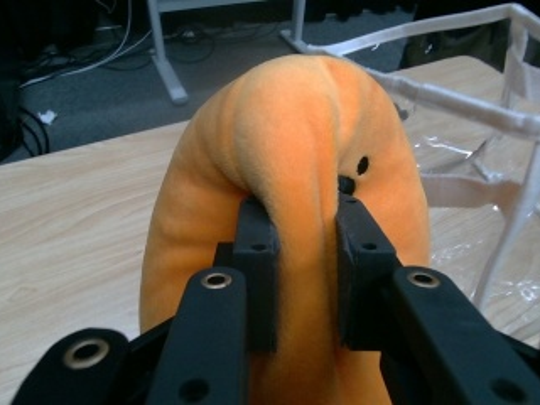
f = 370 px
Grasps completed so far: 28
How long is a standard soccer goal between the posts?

About 7.32 metres

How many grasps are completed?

28 grasps have been completed so far.

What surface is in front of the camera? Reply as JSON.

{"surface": "table", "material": "light wood-look"}

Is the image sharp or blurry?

Fairly sharp, slightly soft

distance from camera to the point at (x=301, y=169)?

9.0 cm.

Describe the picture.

A black two-fingered gripper is pinching an orange plush toy on a light wood-look table, with a clear plastic item with white edging to the right.

Order pixel (x=19, y=53) and pixel (x=449, y=159) by distance to the camera: which is closest?

Pixel (x=449, y=159).

